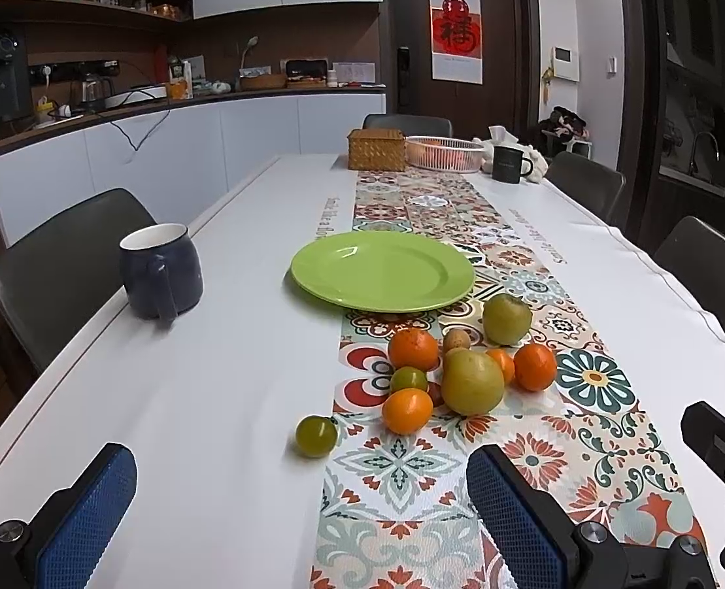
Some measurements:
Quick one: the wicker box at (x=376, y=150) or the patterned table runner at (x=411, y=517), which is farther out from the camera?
the wicker box
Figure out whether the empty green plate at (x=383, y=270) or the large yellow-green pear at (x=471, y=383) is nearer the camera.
the large yellow-green pear
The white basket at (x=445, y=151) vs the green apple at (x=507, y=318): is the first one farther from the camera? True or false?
true
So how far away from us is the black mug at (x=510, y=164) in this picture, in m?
1.031 m
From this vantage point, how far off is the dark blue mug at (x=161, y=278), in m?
0.353 m
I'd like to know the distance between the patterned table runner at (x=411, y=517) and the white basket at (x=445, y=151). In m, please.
1.040 m
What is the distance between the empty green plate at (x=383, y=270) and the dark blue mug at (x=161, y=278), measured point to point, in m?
0.264 m
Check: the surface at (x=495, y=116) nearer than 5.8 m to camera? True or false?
true
